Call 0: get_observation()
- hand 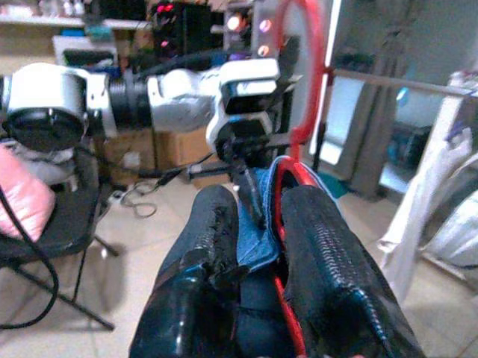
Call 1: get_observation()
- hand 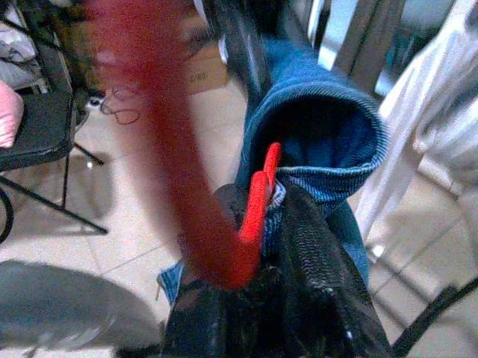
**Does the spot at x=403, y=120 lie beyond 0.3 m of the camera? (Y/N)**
Y

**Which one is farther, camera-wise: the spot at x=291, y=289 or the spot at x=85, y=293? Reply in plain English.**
The spot at x=85, y=293 sits farther back.

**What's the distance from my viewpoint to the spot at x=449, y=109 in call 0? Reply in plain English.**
Looks like 1.072 m.

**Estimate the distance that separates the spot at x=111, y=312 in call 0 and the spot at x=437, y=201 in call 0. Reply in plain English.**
Estimated: 1.058 m.

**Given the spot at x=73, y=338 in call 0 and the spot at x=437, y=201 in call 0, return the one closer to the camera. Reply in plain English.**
The spot at x=437, y=201 in call 0 is nearer.

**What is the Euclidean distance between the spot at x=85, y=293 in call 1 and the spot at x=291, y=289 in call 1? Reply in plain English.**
My estimate is 0.368 m.

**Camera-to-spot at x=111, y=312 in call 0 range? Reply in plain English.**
The camera is 1.043 m from the spot at x=111, y=312 in call 0.

